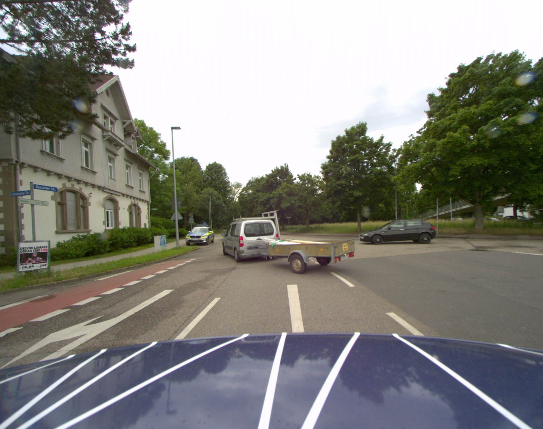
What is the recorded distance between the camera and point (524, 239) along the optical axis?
13314 mm

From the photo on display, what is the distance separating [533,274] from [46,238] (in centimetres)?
2006

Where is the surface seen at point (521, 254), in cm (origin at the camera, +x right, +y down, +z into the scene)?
(980, 158, 776)

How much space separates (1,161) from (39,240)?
3865mm

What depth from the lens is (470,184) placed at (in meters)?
15.9

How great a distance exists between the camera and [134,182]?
22.9 metres

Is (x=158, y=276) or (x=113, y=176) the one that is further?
(x=113, y=176)

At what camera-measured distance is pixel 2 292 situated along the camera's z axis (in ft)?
20.6

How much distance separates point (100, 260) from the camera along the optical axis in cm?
1205

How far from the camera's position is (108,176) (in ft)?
60.3

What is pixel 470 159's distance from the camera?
1357 centimetres

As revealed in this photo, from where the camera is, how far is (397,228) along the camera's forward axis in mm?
12682

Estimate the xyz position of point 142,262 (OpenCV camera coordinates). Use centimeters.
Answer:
(-583, 221, 1017)

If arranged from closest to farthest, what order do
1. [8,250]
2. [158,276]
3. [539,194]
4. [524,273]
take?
1. [524,273]
2. [158,276]
3. [8,250]
4. [539,194]

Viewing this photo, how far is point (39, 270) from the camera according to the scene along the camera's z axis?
7.16 meters

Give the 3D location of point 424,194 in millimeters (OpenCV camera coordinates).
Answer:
(15783, -1995, 21362)

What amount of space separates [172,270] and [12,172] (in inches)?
356

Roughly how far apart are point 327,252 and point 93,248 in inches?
514

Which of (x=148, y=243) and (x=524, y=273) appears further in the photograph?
(x=148, y=243)

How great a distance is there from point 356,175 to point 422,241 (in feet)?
37.6

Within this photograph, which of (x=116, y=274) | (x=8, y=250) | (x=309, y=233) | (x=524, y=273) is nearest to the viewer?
(x=524, y=273)

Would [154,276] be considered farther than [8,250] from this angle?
No

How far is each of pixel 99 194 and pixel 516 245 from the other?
87.5 feet
